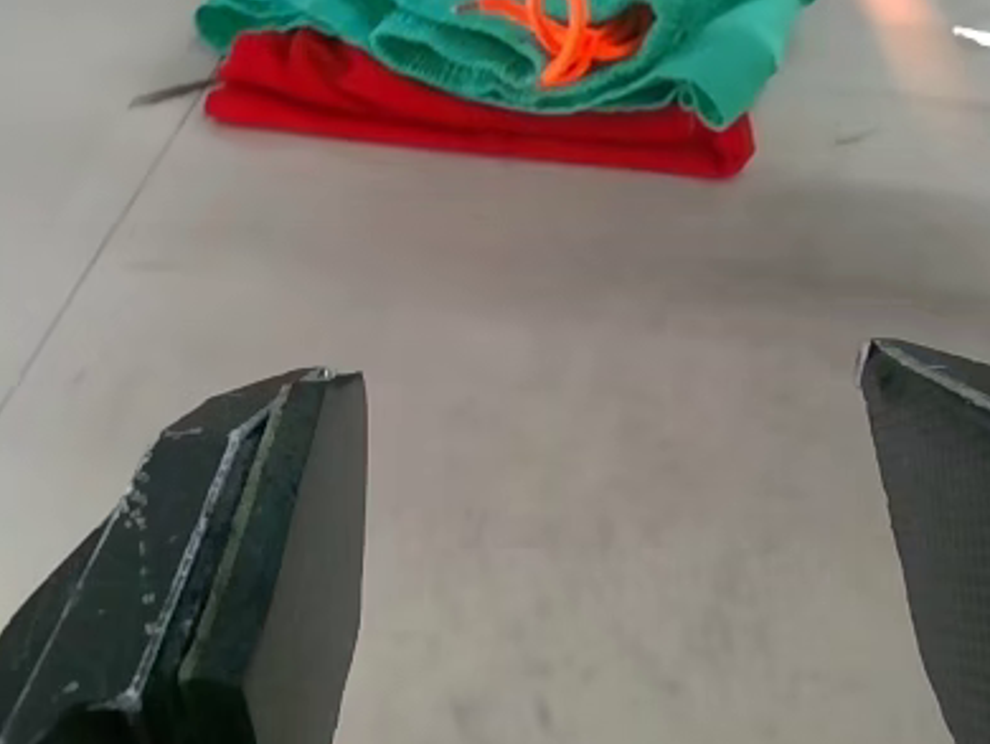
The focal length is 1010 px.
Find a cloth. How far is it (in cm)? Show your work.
Position in the image: (298, 79)
Edge pixels: (223, 71), (752, 139)
Size in pixels = √((752 - 223)² + (139 - 71)²) = 533 px
Physical size ≈ 22.1 cm
Depth = focal length · physical size / size in pixels = 1010 · 22.1 / 533 = 41.9 cm
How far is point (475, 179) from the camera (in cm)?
38.8
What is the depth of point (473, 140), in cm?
39.9
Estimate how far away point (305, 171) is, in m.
0.391
